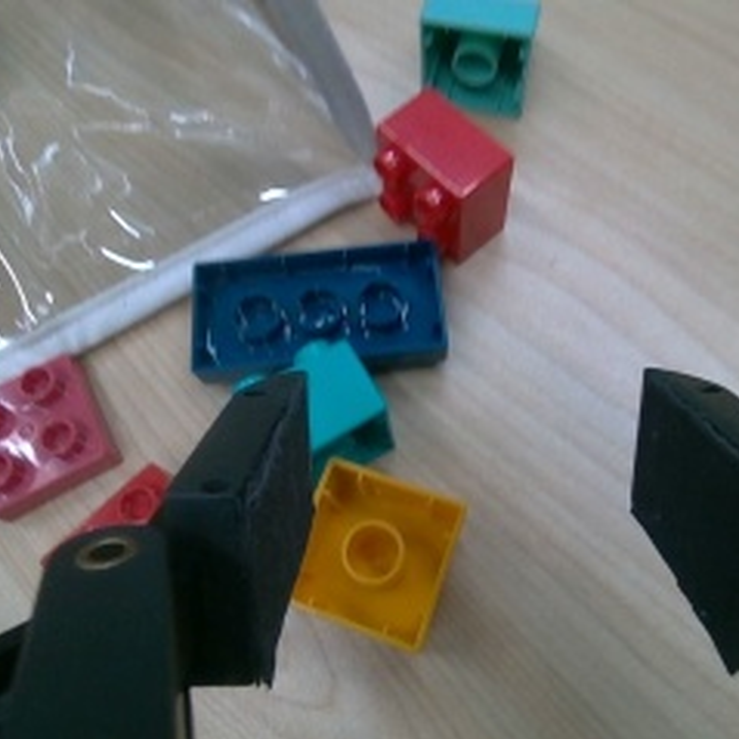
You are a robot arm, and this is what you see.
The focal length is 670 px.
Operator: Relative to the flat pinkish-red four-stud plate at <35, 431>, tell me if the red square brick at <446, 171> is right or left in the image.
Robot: right
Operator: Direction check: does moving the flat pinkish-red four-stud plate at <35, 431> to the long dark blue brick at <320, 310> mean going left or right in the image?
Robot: right
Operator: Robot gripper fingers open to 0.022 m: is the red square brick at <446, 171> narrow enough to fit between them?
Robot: nope
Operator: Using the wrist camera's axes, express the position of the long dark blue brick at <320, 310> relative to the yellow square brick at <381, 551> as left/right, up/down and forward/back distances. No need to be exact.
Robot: 0.02 m to the left / 0.05 m up / 0.03 m forward
